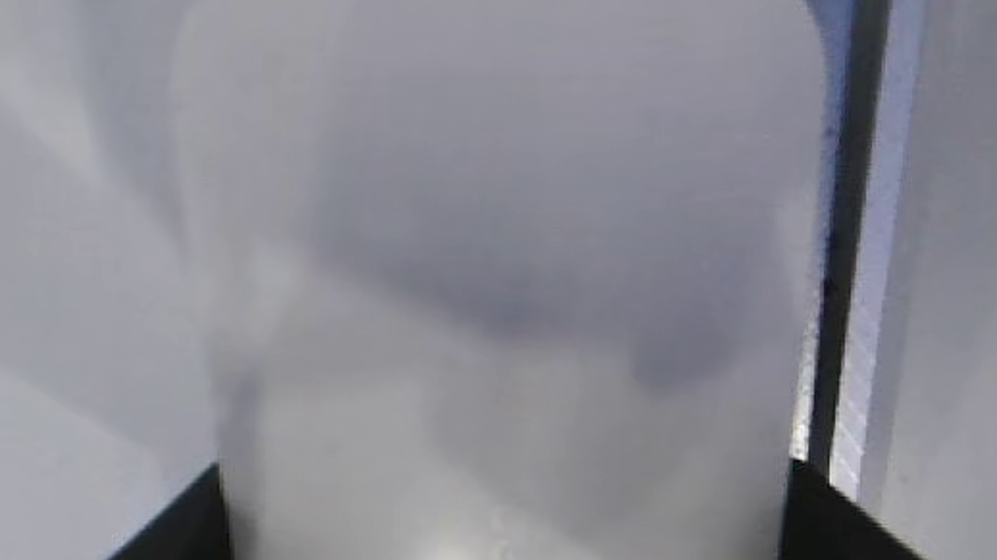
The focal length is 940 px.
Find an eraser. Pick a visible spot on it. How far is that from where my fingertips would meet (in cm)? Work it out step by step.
Where the fingertips would meet: pixel (507, 511), depth ≈ 12.1 cm
Eraser: pixel (514, 328), depth ≈ 9.6 cm
Ahead = object depth - fingertip depth = 9.6 - 12.1 = -2.5 cm
Right of the fingertips ≈ 0.1 cm
Down from the fingertips ≈ -2.4 cm
Distance = sqrt(ahead^2 + right^2 + down^2) = sqrt((-2.5)^2 + 0.1^2 + (-2.4)^2) = 3.5 cm
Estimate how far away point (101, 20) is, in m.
0.12
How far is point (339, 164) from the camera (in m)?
0.09
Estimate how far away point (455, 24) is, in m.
0.09
